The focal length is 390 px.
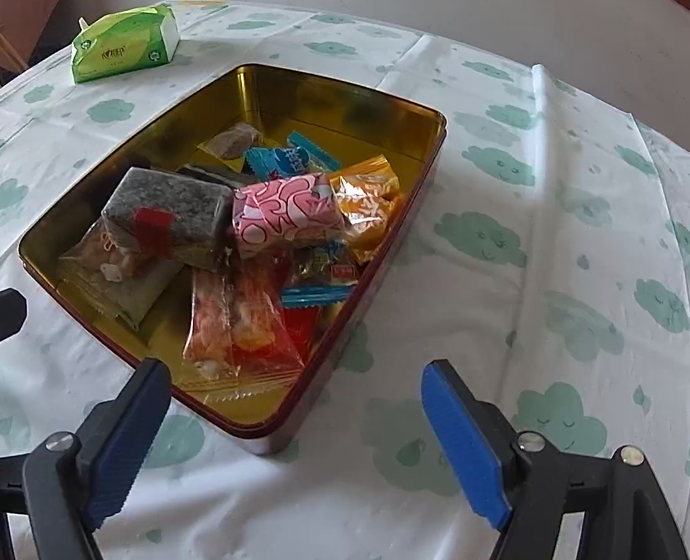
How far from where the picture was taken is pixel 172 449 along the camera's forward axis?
0.519 ft

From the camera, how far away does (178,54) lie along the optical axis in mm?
400

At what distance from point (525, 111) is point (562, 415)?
32.0 centimetres

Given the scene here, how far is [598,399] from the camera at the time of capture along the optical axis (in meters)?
0.187

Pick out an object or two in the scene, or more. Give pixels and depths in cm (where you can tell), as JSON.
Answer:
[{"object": "table", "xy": [586, 262], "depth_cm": 24.6}, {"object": "open tin", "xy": [428, 148]}]

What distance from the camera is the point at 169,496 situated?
0.145 metres

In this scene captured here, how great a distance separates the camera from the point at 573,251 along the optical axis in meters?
0.250

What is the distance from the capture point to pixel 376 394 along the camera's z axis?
0.607 ft

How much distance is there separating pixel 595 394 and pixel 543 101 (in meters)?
0.320

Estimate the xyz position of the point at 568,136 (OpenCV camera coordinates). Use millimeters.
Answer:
(243, -145, 343)

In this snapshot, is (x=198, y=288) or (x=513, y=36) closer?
(x=198, y=288)

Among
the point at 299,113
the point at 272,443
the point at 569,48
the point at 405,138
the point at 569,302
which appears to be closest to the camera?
the point at 272,443

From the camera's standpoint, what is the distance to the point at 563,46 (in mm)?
844

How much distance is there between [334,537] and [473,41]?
1231 mm

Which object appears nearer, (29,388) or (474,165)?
(29,388)

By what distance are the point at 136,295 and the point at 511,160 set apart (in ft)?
0.993

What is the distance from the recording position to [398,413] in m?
0.180

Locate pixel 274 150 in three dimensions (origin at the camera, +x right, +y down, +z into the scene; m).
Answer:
(-0.045, -0.085, 0.240)
